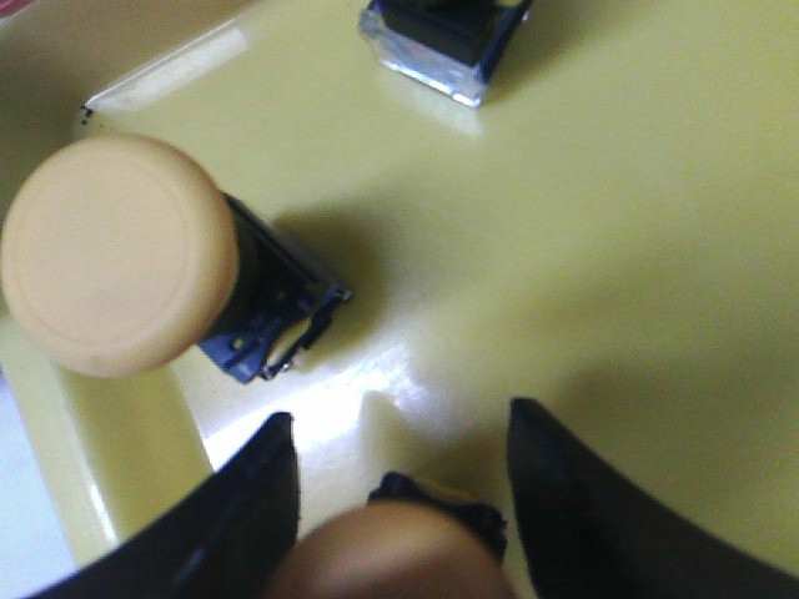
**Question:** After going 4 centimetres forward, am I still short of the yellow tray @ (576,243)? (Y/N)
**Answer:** Y.

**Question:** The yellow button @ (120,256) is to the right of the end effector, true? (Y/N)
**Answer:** N.

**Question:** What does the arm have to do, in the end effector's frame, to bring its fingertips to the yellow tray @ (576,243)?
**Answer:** 0.044 metres to the right, then 0.024 metres up, then 0.057 metres forward.

